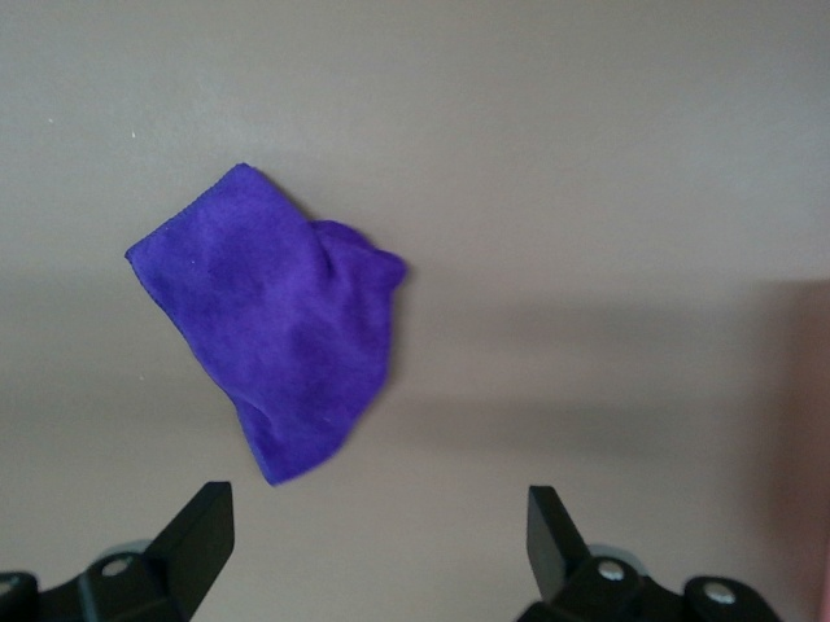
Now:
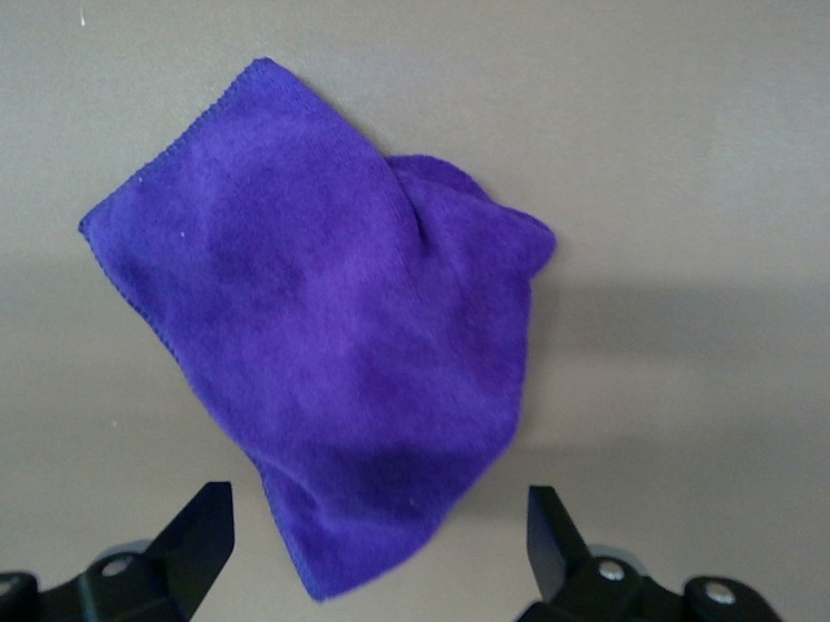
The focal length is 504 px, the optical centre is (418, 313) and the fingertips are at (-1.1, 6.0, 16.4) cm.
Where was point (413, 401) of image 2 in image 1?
[325, 357]
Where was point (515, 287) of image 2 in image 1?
[381, 295]
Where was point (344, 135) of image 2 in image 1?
[287, 211]
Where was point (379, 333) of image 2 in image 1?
[305, 319]
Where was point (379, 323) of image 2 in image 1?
[305, 314]
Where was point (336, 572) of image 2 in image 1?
[283, 466]
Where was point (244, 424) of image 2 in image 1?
[227, 374]
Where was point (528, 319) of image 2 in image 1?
[390, 312]
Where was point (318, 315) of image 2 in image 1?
[272, 309]
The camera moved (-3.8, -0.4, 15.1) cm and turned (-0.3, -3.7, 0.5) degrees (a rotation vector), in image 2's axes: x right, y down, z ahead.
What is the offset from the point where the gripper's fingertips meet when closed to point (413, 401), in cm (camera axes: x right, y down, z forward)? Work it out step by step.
Match in image 1: (325, 357)
Lens distortion: small
Corrected for the turn = (325, 357) rotated by (0.3, 3.7, -0.5) degrees = (359, 355)
Parallax in x = 359 - 413 = -54 px
Pixels from centre = 359 - 418 = -59 px
Depth = (focal length * move right - pixels from centre * move ahead) / parallax = (504 * (-3.8) - (-59) * 15.1) / (-54) = (-1915.2 - (-890.9)) / (-54) = -1024.3 / (-54) = 19.0 cm
Right of the camera = (x - centre x) * depth / focal length = (413 - 418) * 19.0 / 504 = -0.2 cm
Down from the camera = (y - centre y) * depth / focal length = (401 - 313) * 19.0 / 504 = 3.3 cm
From the fingertips = (right, down, depth) - fingertips = (-0.2, 3.3, 19.0) - (-1.1, 6.0, 16.4) = (0.9, -2.7, 2.6) cm
Would closing now pinch that exact spot? no
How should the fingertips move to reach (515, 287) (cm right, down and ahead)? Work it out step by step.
Match in image 1: (381, 295)
Lens distortion: small
Corrected for the turn = (381, 295) rotated by (0.3, 3.7, -0.5) degrees = (413, 293)
Parallax in x = 413 - 515 = -102 px
Pixels from centre = 413 - 418 = -5 px
Depth = (focal length * move right - pixels from centre * move ahead) / parallax = (504 * (-3.8) - (-5) * 15.1) / (-102) = (-1915.2 - (-75.5)) / (-102) = -1839.7 / (-102) = 18.0 cm
Right of the camera = (x - centre x) * depth / focal length = (515 - 418) * 18.0 / 504 = 3.5 cm
Down from the camera = (y - centre y) * depth / focal length = (287 - 313) * 18.0 / 504 = -0.9 cm
From the fingertips = (right, down, depth) - fingertips = (3.5, -0.9, 18.0) - (-1.1, 6.0, 16.4) = (4.6, -6.9, 1.6) cm
Would closing now pinch that exact spot? no
